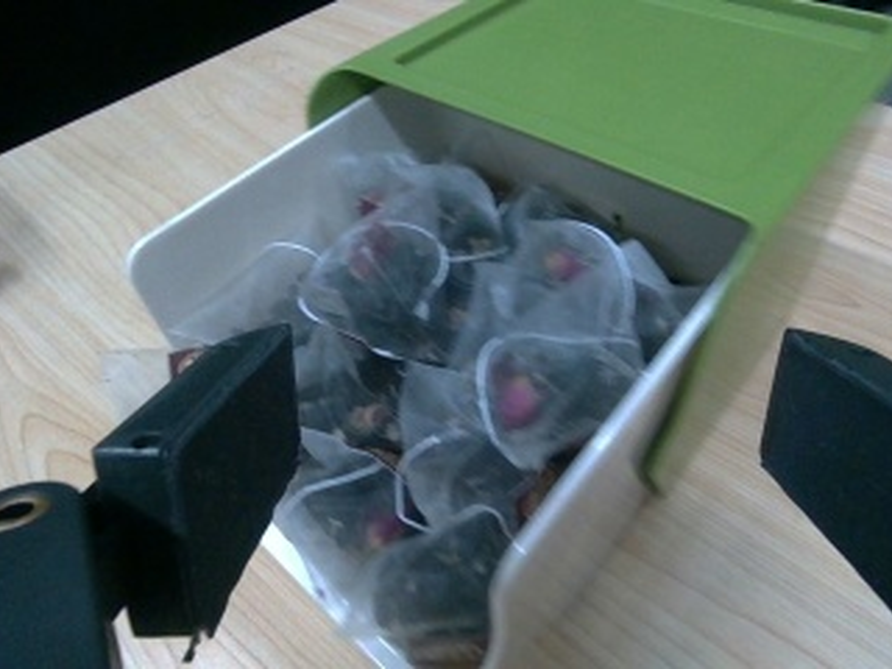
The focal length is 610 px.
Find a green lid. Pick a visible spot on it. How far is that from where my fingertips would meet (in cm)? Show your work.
Where the fingertips would meet: at (518, 369), depth ≈ 11.2 cm
Green lid: at (706, 93), depth ≈ 17.3 cm
Ahead = object depth − fingertip depth = 17.3 − 11.2 = 6.1 cm
Right of the fingertips ≈ 5.9 cm
Down from the fingertips ≈ -7.5 cm
Total distance = √(ahead² + right² + down²) = √(6.1² + 5.9² + (-7.5)²) = 11.3 cm
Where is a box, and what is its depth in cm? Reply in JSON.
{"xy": [670, 107], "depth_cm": 16.9}
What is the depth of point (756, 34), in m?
0.198
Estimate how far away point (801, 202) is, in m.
0.144
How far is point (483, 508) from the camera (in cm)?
13.9
